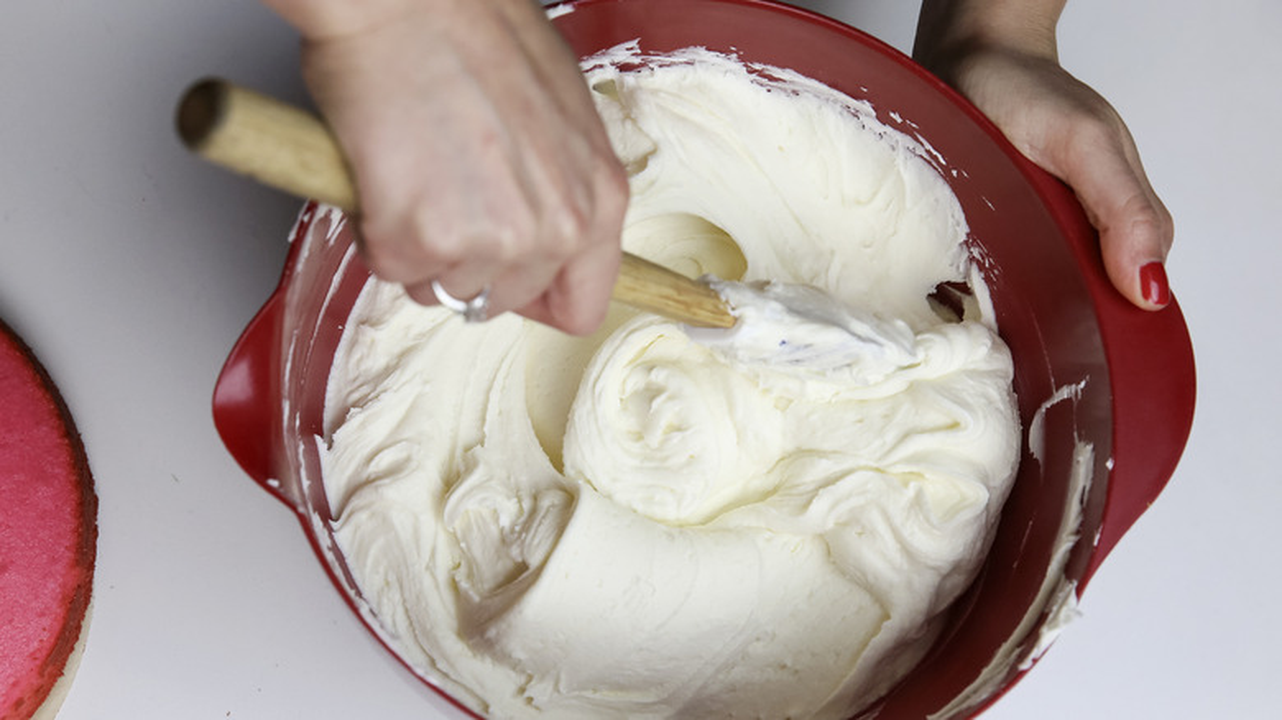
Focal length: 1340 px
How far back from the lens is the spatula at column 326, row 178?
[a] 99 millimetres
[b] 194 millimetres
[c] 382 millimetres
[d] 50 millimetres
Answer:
c
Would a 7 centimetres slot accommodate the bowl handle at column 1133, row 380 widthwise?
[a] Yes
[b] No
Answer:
a
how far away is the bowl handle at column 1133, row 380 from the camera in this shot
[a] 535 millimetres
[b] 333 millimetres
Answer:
a
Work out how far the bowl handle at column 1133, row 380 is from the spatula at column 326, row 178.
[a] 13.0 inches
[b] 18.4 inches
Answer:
a
